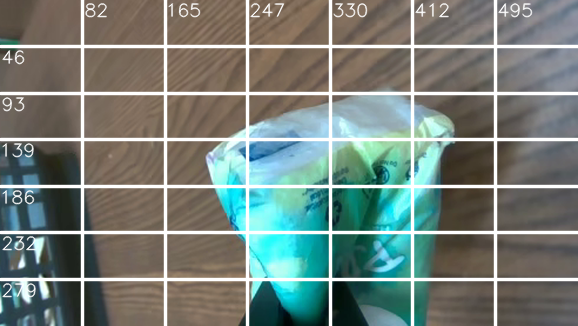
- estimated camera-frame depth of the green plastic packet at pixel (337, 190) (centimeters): 8
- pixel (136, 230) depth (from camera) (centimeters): 36
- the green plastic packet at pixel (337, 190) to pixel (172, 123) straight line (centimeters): 24
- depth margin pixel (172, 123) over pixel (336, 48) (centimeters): 11
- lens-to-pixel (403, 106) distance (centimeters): 9
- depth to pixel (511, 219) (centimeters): 13
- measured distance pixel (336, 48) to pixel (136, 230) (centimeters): 27
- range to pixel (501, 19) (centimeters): 13
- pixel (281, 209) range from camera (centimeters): 7
